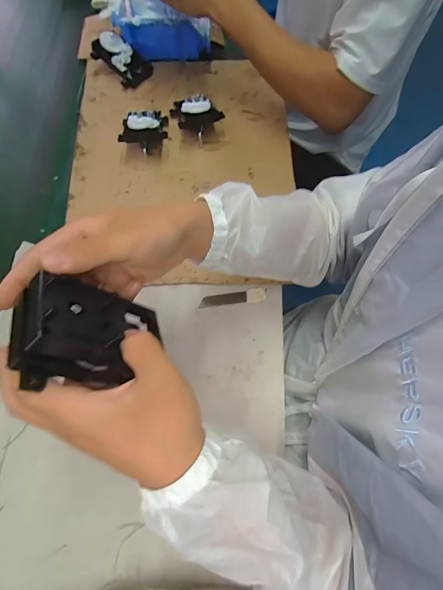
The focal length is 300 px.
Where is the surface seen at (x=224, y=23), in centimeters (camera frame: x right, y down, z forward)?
(0.7, -44.2, 50.1)

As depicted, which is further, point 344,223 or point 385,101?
point 385,101

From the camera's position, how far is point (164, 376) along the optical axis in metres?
0.20

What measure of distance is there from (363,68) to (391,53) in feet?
0.14

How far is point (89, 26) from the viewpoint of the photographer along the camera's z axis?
28.56 inches

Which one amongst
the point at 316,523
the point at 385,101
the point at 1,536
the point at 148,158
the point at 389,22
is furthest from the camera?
the point at 385,101

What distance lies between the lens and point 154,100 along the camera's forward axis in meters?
0.61

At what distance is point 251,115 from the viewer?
591 millimetres

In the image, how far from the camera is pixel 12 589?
1.079 ft

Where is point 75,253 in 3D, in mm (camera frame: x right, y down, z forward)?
(-103, -29, 221)

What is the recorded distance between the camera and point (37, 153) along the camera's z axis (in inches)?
23.48

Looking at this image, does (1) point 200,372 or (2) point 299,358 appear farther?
(2) point 299,358

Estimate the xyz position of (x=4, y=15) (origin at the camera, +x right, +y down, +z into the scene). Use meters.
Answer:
(-0.625, -0.811, 0.918)

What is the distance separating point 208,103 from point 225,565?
62.2cm

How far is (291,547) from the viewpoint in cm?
20.1

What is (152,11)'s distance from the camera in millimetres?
678

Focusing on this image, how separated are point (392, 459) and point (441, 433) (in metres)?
0.05

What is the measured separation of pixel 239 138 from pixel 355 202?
0.30m

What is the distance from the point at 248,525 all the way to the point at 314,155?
0.75 m

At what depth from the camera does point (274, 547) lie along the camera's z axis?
201 mm

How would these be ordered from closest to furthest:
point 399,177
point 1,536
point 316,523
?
point 316,523 < point 399,177 < point 1,536

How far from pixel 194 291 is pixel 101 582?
0.35m

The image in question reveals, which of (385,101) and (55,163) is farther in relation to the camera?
(385,101)
